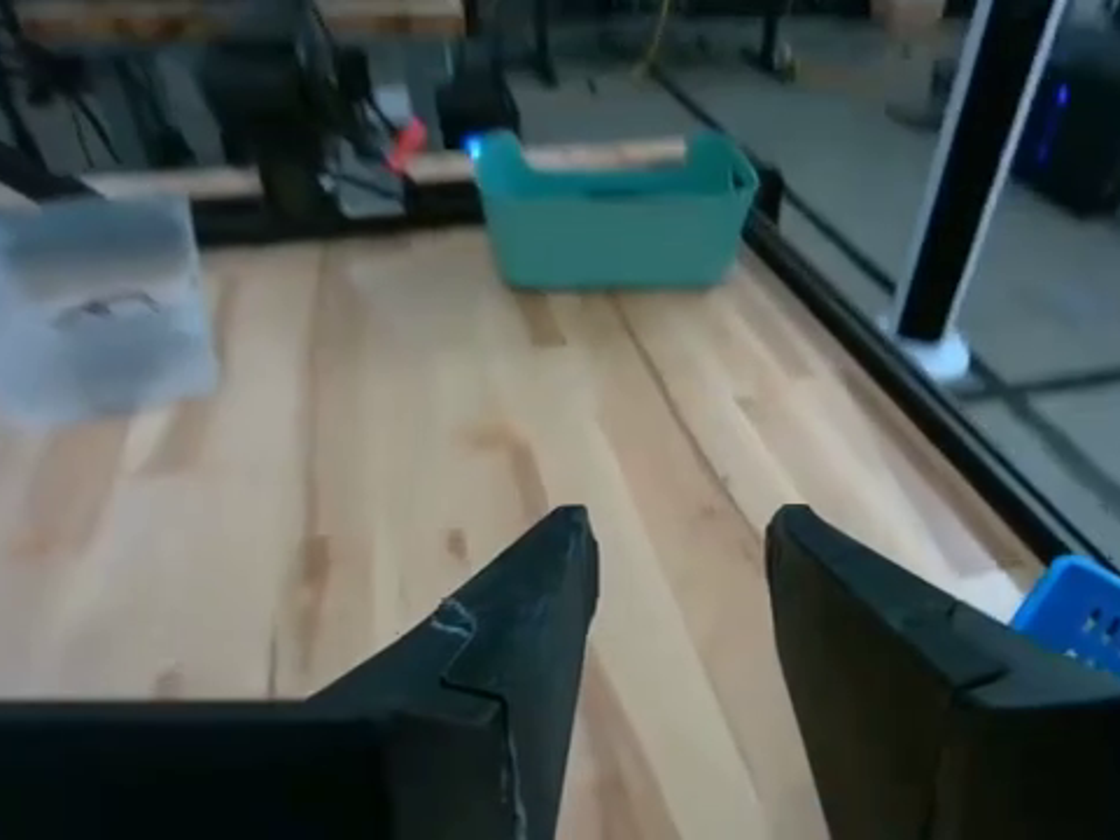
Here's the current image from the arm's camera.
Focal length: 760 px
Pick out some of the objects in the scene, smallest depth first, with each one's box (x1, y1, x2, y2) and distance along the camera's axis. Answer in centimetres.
- teal plastic bin: [469, 133, 758, 292], 53.5 cm
- black computer tower: [436, 68, 520, 149], 206.4 cm

